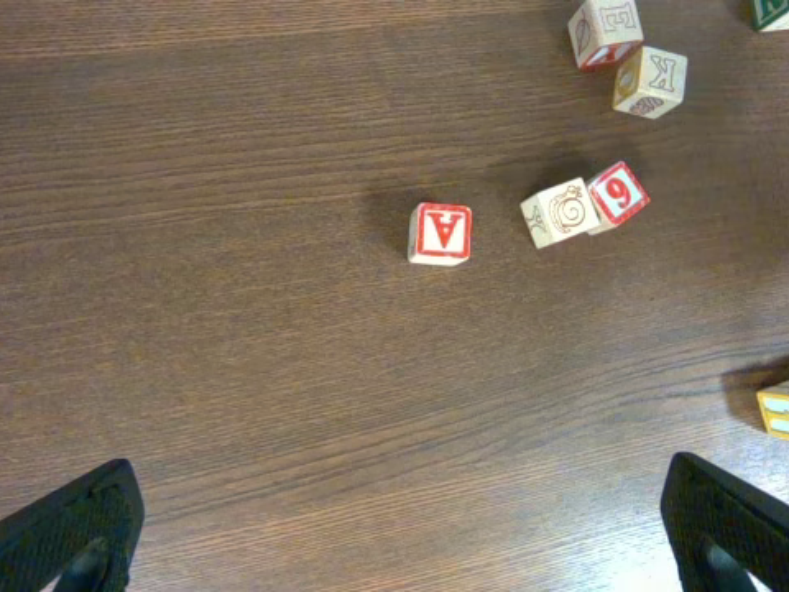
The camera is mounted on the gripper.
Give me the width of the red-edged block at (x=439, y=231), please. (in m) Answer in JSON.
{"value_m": 0.033}
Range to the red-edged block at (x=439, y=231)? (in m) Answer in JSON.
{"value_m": 0.294}
